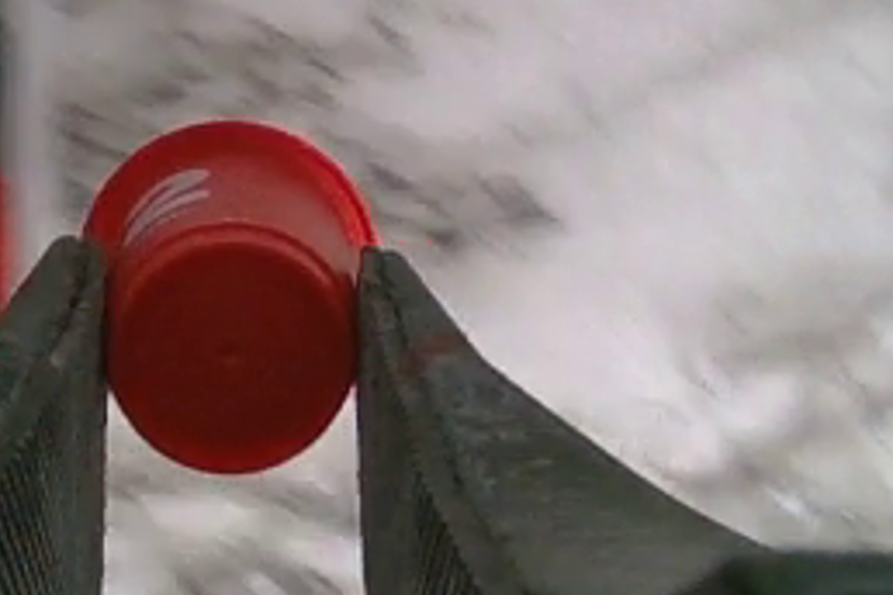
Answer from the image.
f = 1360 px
Is the red capsule at <230, 316> too broad to fit between fingers with a 6 cm opening? True or false?
Answer: False.
Which way, right or left, should the red capsule at <230, 316> be shifted to be centred horizontally in the image?
Answer: Right.
